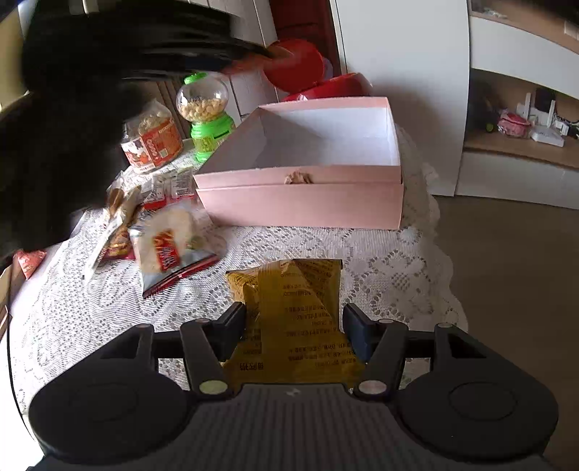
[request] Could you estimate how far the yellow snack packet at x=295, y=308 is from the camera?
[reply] approx. 0.125 m
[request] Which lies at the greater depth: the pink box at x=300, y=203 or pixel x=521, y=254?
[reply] pixel x=521, y=254
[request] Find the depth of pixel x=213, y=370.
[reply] approx. 0.064 m
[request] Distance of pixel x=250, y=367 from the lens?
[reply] approx. 0.109 m
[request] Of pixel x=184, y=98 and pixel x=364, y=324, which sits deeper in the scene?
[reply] pixel x=184, y=98
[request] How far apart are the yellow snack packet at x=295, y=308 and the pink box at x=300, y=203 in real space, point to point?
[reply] approx. 0.134 m
